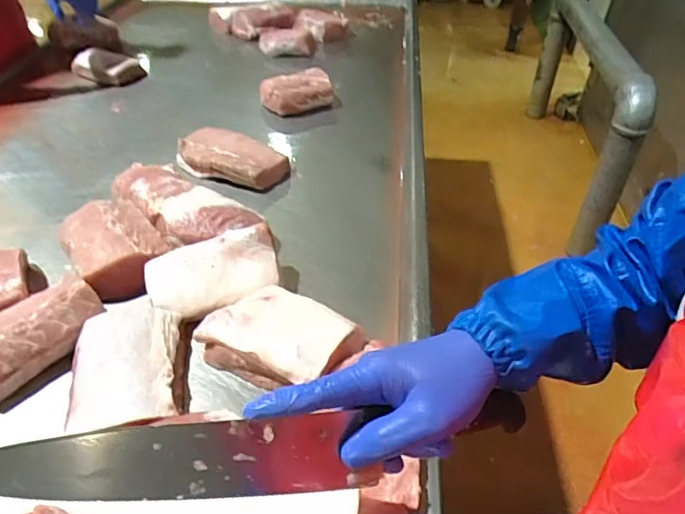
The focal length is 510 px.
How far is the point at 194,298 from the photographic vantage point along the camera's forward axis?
2.355 ft

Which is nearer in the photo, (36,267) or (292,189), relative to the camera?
(36,267)

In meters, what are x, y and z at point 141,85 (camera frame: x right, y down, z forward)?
(-0.532, -0.453, 1.338)

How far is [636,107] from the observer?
1548mm

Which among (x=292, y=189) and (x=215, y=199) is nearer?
(x=215, y=199)

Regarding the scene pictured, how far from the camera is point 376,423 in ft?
1.07

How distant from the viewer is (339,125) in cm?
121.9

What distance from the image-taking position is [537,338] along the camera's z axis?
330 millimetres

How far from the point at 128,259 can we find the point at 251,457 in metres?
0.49

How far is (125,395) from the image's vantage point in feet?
1.86

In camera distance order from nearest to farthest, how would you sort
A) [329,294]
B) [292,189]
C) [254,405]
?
[254,405]
[329,294]
[292,189]

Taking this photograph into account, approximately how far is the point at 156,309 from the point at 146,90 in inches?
33.89

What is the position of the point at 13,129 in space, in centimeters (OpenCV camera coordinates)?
(-74.1, -28.7, 114.0)

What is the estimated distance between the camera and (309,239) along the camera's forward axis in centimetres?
85.9

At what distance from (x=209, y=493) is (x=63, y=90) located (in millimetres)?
1375

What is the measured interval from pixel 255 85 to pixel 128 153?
396 millimetres

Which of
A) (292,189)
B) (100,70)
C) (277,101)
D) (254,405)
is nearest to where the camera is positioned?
(254,405)

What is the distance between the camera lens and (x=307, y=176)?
1.01 m

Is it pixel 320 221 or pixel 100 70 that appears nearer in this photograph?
pixel 320 221

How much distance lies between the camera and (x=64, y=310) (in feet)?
2.10

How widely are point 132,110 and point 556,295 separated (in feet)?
3.80

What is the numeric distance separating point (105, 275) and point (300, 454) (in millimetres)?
503

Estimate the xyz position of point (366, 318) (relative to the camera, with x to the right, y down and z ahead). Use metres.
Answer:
(0.035, 0.089, 0.735)
